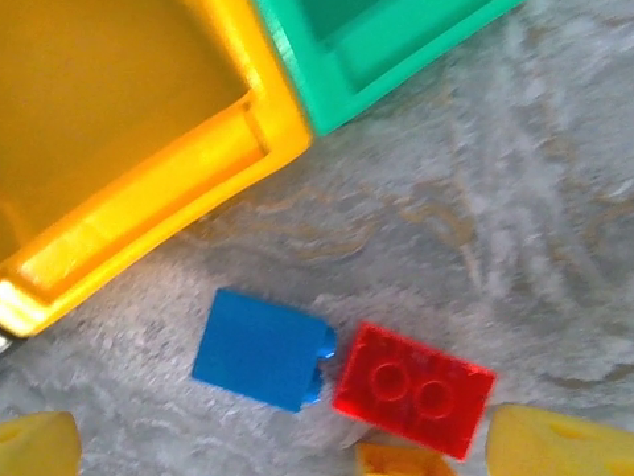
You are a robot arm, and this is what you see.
Suppose this picture is shown in an ordinary, unmirrored preview. Does the blue brick at x=263, y=348 appear on the right or left side of the red brick at x=414, y=388?
[A] right
[B] left
Answer: [B] left
Scanning the image from right to left, would you reach the red brick at x=414, y=388 before or after the gripper?
[A] before
[B] after
Answer: [A] before
